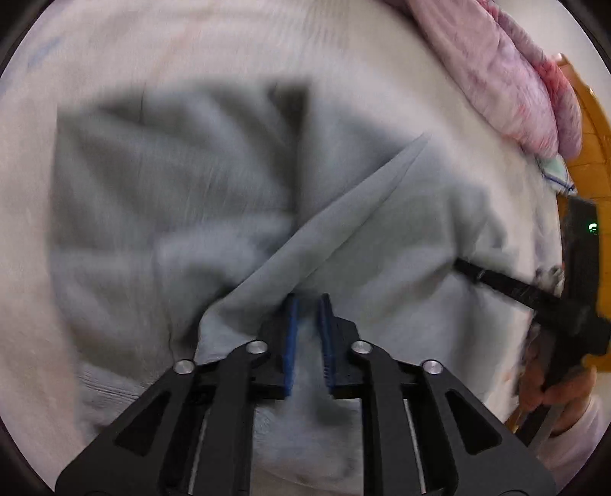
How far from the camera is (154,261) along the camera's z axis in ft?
0.305

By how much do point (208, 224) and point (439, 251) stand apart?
0.150 m

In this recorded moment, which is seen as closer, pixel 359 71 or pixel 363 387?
pixel 363 387

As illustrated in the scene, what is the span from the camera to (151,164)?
0.093 m

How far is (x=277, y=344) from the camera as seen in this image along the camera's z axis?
0.083m

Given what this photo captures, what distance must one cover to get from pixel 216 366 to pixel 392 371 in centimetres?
6.1

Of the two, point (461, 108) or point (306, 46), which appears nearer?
point (306, 46)

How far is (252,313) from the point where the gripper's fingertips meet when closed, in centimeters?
3.6

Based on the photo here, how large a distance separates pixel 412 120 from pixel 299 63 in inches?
4.64

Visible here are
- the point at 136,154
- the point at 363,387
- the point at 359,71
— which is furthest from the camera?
the point at 359,71

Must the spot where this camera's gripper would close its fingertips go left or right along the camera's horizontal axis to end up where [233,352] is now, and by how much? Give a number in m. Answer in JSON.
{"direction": "left", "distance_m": 0.025}

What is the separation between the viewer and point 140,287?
8.9 cm

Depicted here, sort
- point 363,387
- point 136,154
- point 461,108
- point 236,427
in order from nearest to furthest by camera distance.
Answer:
point 236,427 → point 363,387 → point 136,154 → point 461,108

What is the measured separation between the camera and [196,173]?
0.103 meters

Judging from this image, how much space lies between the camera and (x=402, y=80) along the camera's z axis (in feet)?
0.620

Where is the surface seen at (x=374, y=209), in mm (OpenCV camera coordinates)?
(38, -20, 127)

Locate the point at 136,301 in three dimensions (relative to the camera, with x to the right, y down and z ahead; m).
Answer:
(-0.081, 0.028, 0.087)

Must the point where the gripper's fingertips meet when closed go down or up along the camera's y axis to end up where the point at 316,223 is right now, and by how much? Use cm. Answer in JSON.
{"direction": "up", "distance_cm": 4.5}

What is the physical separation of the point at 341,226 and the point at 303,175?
0.114 ft

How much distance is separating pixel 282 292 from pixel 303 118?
10.1 cm

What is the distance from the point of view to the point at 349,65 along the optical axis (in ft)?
0.516

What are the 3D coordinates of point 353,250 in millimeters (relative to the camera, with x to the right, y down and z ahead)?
(26, 4, 128)

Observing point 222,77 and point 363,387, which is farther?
point 222,77

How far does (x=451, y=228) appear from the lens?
158mm

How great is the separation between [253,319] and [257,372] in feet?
0.126

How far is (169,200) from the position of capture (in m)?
0.099

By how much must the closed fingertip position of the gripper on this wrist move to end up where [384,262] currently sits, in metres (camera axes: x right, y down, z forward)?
(0.046, -0.024, 0.003)
